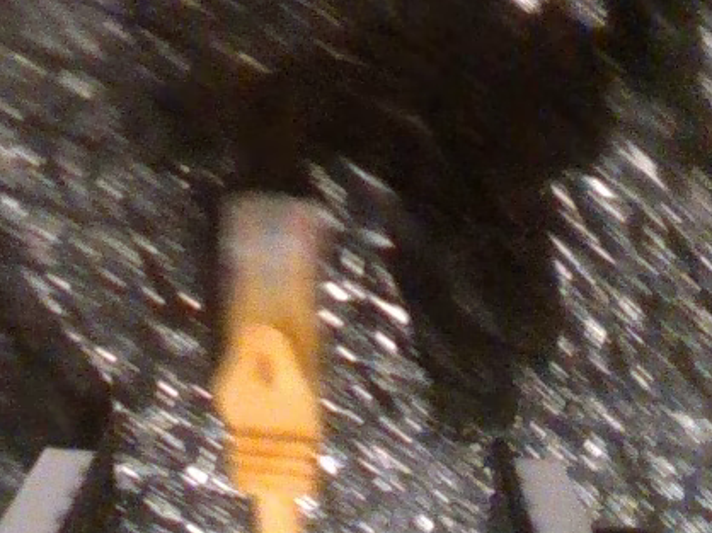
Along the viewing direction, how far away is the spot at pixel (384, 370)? 14.6 cm
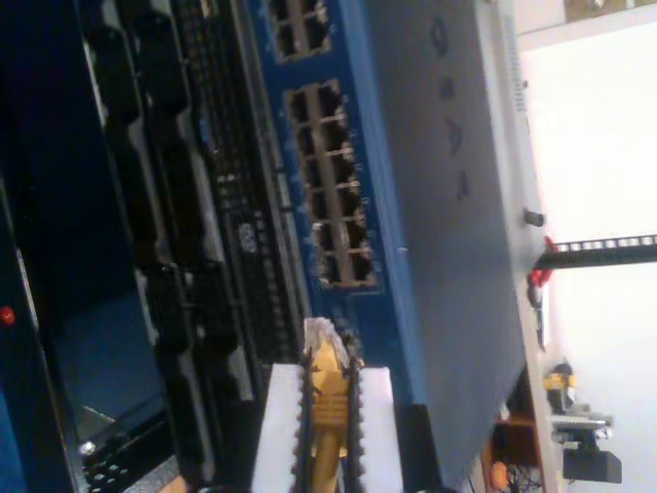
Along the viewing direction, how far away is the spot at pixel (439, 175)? 33.1 cm
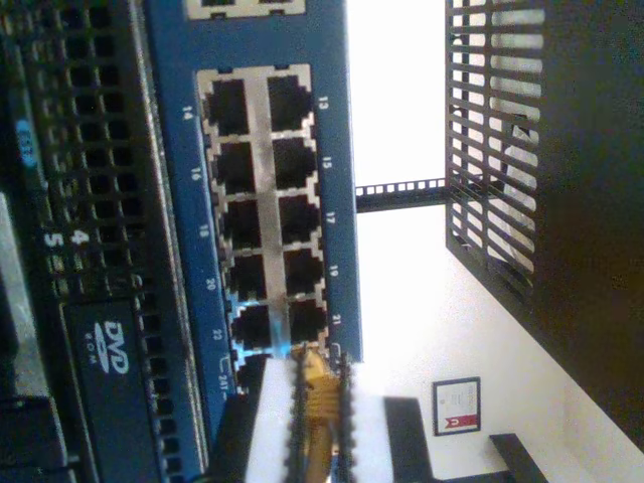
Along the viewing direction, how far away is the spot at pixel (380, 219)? 249.0 cm
